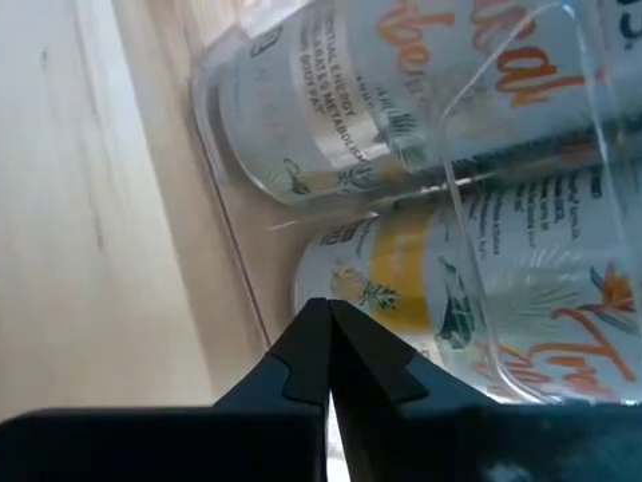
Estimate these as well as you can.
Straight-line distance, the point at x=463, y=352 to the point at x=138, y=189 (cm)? Estimated: 10.4 cm.
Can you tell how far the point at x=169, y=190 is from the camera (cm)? Roughly 12.6 cm from the viewpoint.
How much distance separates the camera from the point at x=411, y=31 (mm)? 113 mm from the camera.
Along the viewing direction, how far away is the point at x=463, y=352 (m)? It's about 0.130 m away.
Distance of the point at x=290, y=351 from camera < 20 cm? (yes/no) yes
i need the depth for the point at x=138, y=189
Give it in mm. 118 mm, roughly.
